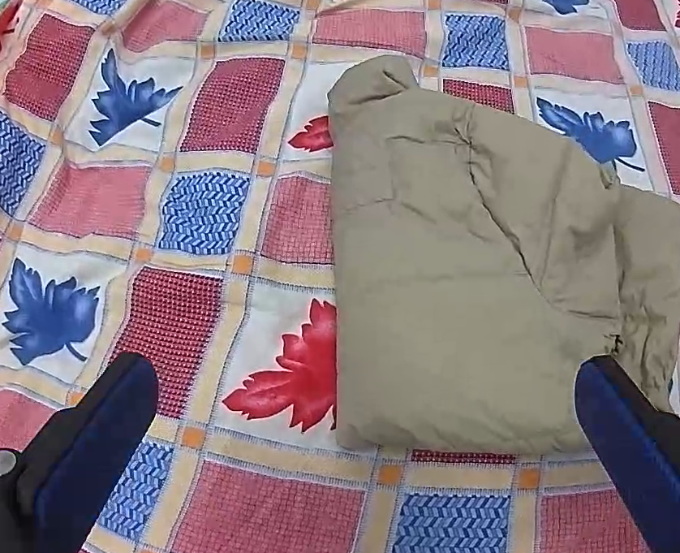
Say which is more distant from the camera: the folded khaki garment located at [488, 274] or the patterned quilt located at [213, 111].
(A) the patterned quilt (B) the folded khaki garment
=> A
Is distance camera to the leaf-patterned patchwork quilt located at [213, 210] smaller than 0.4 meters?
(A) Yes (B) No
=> B
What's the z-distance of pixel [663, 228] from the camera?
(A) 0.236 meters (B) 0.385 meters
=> B
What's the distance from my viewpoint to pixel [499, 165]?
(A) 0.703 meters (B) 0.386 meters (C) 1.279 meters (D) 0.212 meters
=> B
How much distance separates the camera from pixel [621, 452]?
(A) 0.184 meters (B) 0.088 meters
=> B
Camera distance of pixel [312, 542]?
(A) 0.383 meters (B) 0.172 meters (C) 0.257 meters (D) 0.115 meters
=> A
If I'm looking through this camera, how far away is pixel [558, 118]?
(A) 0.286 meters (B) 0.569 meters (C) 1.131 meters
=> B
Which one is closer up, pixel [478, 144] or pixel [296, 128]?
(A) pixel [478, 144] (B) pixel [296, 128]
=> A
